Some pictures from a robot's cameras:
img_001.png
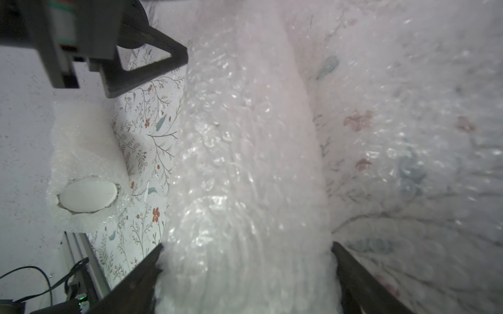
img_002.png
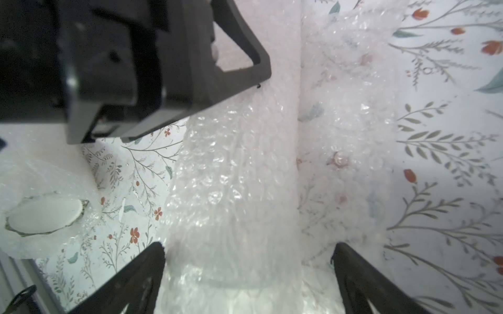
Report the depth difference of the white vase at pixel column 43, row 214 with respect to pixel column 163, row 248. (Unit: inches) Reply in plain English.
The white vase at pixel column 43, row 214 sits deeper in the scene than pixel column 163, row 248, by 5.6 inches.
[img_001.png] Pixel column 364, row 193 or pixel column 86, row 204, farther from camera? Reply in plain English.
Between pixel column 364, row 193 and pixel column 86, row 204, the object deeper in the scene is pixel column 86, row 204.
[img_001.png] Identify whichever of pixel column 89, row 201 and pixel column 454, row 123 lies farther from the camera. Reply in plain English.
Out of pixel column 89, row 201 and pixel column 454, row 123, the one further from the camera is pixel column 89, row 201.
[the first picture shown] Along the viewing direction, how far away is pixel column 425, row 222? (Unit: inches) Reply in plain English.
The camera depth at pixel column 425, row 222 is 3.6 inches.
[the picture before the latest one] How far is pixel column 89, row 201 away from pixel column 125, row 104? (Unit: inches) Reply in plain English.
Measured in 3D, the distance from pixel column 89, row 201 to pixel column 125, row 104 is 9.3 inches.
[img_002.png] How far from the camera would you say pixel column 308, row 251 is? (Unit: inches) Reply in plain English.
The depth of pixel column 308, row 251 is 5.7 inches.
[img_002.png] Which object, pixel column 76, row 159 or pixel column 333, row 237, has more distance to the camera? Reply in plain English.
Of the pair pixel column 76, row 159 and pixel column 333, row 237, the one farther out is pixel column 76, row 159.
